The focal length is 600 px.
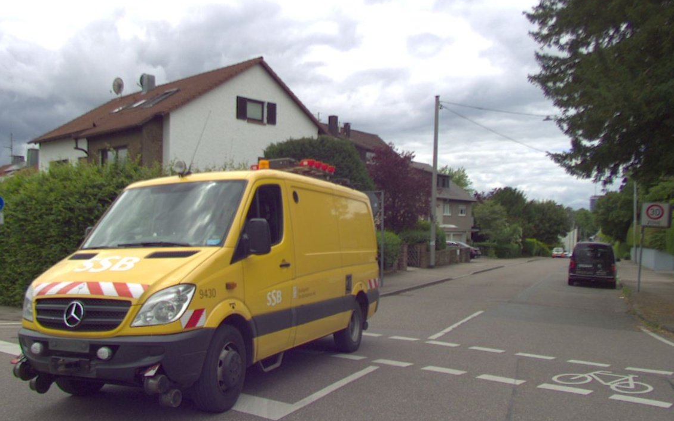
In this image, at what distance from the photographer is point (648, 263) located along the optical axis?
4853cm

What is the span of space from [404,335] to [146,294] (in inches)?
267

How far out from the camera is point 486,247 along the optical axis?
67.0 metres

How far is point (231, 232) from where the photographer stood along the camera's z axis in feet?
22.5

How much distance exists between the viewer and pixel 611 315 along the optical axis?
16.2 meters

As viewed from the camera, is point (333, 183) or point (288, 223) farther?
point (333, 183)

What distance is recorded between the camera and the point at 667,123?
1483 cm

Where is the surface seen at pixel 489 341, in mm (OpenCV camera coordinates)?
(2533, 2153, 10304)

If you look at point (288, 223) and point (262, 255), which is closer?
point (262, 255)

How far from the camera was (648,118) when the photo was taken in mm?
14383

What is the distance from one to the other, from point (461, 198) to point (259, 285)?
66045mm

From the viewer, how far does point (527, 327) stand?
40.7 ft

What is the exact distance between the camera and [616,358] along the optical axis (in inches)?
361

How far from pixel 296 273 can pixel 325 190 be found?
1628 millimetres

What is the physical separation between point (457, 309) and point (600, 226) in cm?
7198

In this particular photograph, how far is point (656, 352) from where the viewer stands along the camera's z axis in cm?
978

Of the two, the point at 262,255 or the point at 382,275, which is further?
the point at 382,275

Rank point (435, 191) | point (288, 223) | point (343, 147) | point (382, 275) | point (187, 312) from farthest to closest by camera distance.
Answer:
point (435, 191) > point (343, 147) > point (382, 275) > point (288, 223) > point (187, 312)

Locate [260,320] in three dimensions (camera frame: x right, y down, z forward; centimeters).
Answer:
(-75, 103, 569)

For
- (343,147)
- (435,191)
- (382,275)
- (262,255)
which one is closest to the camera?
(262,255)

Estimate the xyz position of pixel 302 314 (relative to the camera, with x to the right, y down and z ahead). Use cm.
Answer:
(-40, 113, 663)

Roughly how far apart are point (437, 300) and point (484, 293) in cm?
374

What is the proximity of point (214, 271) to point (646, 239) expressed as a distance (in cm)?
4734
